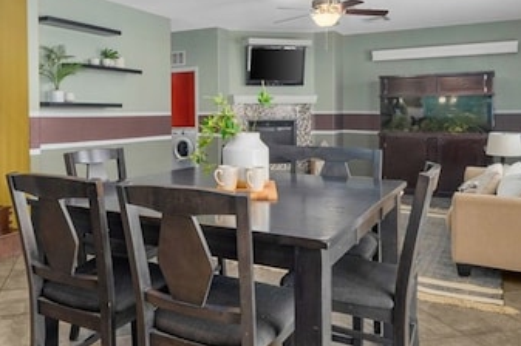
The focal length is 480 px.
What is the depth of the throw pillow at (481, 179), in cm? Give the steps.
Edge pixels: (458, 192), (503, 166)
Real size ≈ 43.3 cm
Size in the image = √((503 − 458)² + (192 − 166)²) = 52 px
Distance = focal length × real size ÷ size in the image = 480 × 43.3 ÷ 52 = 399.7 cm
